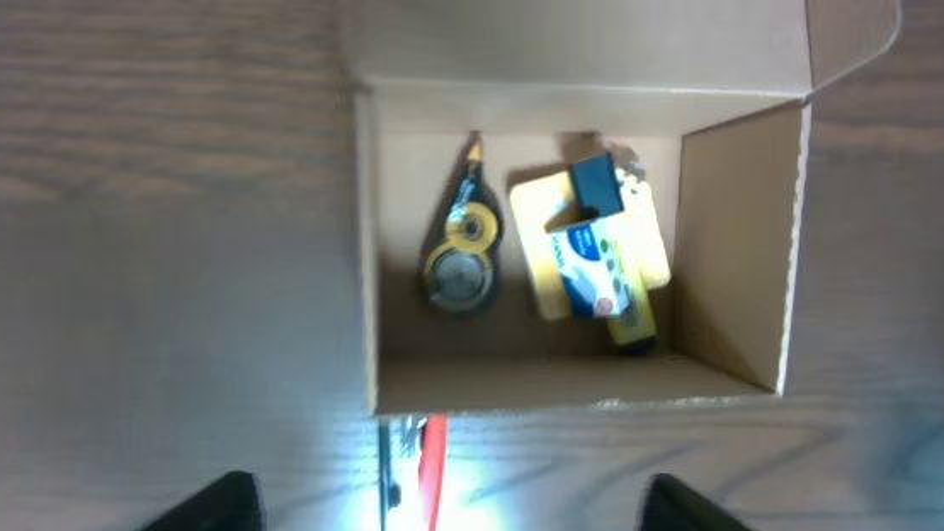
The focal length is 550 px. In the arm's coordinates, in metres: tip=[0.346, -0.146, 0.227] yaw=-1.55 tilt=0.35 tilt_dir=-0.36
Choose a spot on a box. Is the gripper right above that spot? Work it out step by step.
Box: at (686, 75)
Going straight down, the gripper lands at: (393, 313)
Offset right in the image ≈ 0.116 m
Offset up in the image ≈ 0.111 m
Image right, in the arm's axes = (cos(yaw), sin(yaw)) = (cos(-1.55), sin(-1.55)) = (0.021, -1.000)
Image up, in the arm's axes = (-sin(yaw), cos(yaw)) = (1.000, 0.021)
Move = offset right × image right + offset up × image up = 0.116 × (0.021, -1.000) + 0.111 × (1.000, 0.021) = (0.113, -0.114) m
Goal = tip + move = (0.346, -0.146) + (0.113, -0.114) = (0.459, -0.260) m
Length of the move = √(0.113² + (-0.114)²) = 0.161 m
Lined up (within 0.02 m)? 0.161 ≥ 0.02, so no
